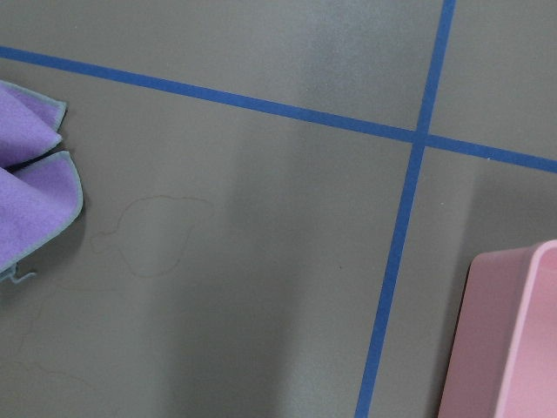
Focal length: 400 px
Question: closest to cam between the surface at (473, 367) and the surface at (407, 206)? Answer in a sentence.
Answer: Looking at the surface at (473, 367) and the surface at (407, 206), the camera sits closer to the surface at (473, 367).

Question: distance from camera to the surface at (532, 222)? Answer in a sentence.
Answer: In this image, the depth of the surface at (532, 222) is roughly 12.6 inches.

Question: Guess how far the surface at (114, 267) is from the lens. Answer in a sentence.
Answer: The estimated depth of the surface at (114, 267) from the camera is 13.2 inches.

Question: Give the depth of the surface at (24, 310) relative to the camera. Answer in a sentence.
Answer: The surface at (24, 310) sits 13.3 inches from the camera.

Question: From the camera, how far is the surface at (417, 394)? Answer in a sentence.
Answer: The surface at (417, 394) is at a depth of 12.4 inches.

